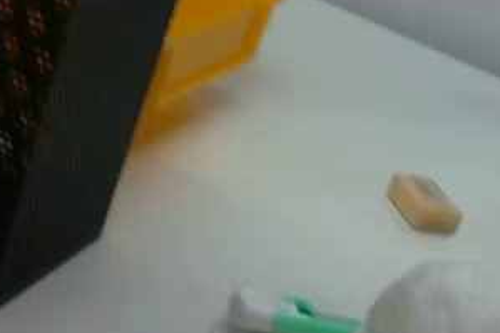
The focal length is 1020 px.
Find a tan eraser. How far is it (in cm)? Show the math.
Pixel: (422, 203)
Endpoints: (394, 176), (452, 234)
Span in the image = √((452 − 394)² + (234 − 176)²) = 82 px
Actual span ≈ 3.7 cm
Depth = focal length × actual span ÷ span in the image = 1020 × 3.7 ÷ 82 = 46.0 cm
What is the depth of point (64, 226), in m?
0.315
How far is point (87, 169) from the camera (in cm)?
31.1
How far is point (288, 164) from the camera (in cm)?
46.6
